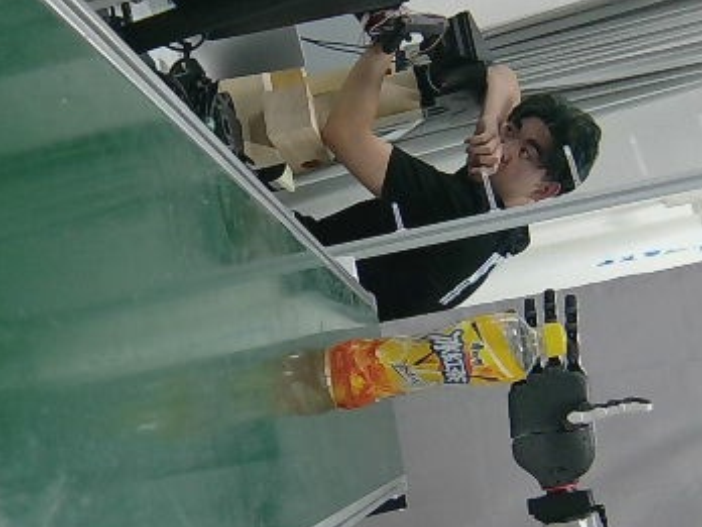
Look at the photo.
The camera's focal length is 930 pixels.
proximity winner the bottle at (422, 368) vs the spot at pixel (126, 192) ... The spot at pixel (126, 192)
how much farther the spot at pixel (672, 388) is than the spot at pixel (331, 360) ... 68.1 cm
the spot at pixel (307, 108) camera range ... 192.1 cm
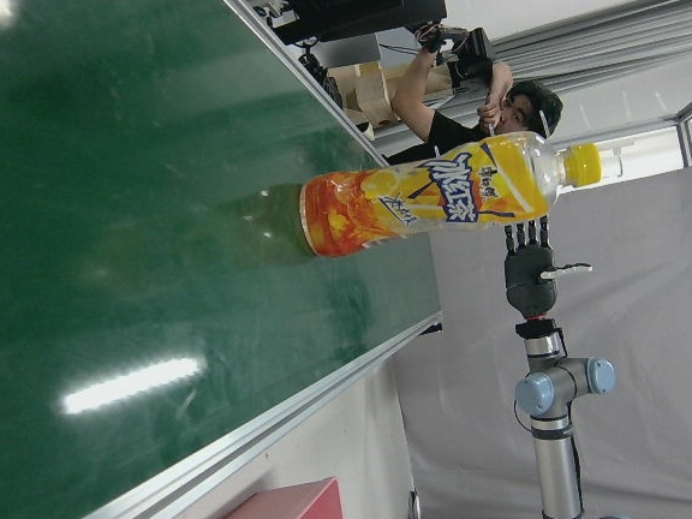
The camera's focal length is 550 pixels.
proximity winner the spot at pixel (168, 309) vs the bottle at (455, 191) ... The spot at pixel (168, 309)
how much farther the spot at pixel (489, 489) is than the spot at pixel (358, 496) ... 46.2 cm
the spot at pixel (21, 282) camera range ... 16.3 cm
